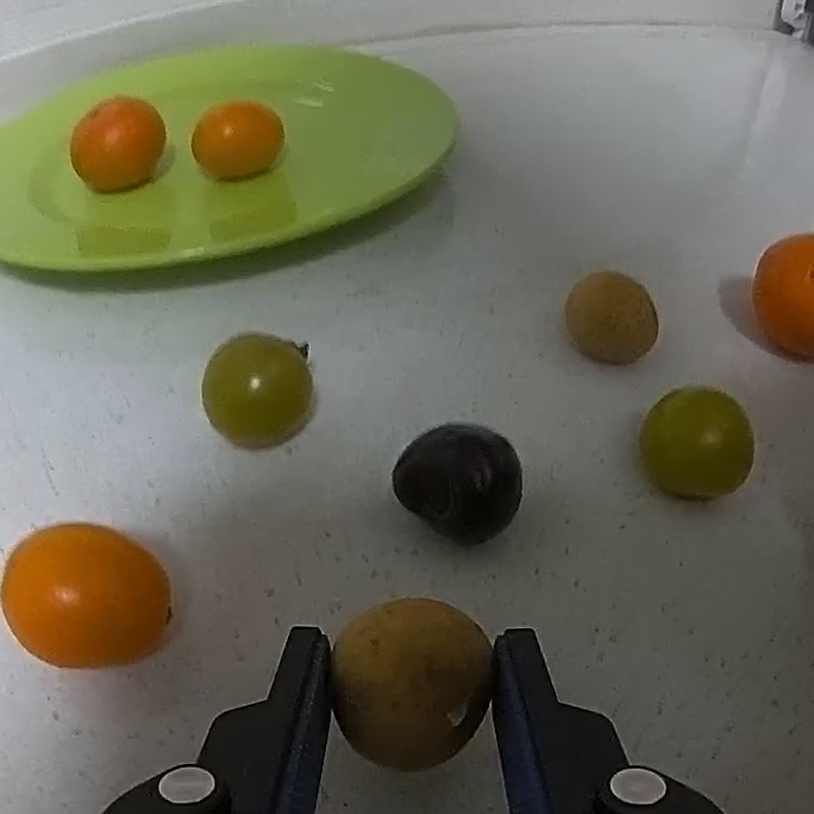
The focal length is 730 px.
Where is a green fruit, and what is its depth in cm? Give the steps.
Location: (693, 443)
Edge pixels: (696, 387), (696, 498)
Size in the image = 498 - 387 = 111 px
Actual size ≈ 2.7 cm
Depth = focal length × actual size / size in the image = 730 × 2.7 / 111 = 17.8 cm
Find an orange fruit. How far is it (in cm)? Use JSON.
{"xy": [85, 599], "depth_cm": 12.7}
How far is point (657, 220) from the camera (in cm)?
27.2
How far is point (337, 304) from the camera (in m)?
0.227
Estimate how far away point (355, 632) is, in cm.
11.3
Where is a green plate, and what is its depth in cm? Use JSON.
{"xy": [369, 125], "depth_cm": 29.8}
